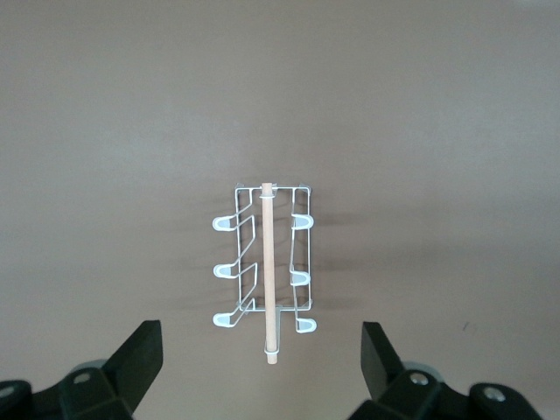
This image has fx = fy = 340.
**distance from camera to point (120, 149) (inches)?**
24.1in.

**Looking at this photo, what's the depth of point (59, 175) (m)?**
0.620m.

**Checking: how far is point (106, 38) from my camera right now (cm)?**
59.0cm.

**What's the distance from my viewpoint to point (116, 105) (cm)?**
60.4cm.

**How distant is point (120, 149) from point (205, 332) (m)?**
0.377m.

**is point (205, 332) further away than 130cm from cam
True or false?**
False.

